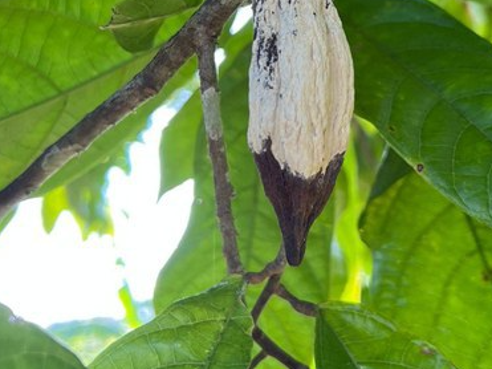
the tree branch at <218, 155> how wide
Tell me briefly.
Answer:
I'd estimate 0.8 centimetres.
Camera distance of the green leaf at <470, 118>? Tell me briefly.
Answer:
Depth: 84.1 centimetres.
